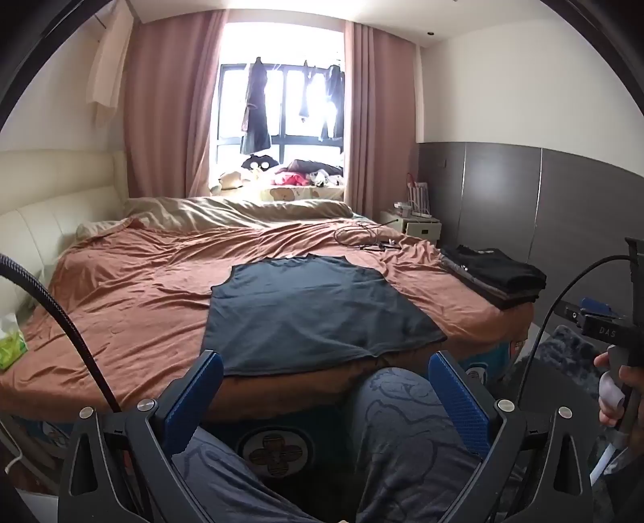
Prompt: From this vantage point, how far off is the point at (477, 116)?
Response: about 121.1 centimeters

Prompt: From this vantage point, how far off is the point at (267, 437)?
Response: about 36.9 centimeters

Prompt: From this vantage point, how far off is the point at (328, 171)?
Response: about 194.8 centimeters

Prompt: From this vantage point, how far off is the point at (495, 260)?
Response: about 65.3 centimeters

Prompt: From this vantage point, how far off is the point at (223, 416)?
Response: about 31.5 centimeters

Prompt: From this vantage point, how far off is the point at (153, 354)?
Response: about 34.9 centimeters

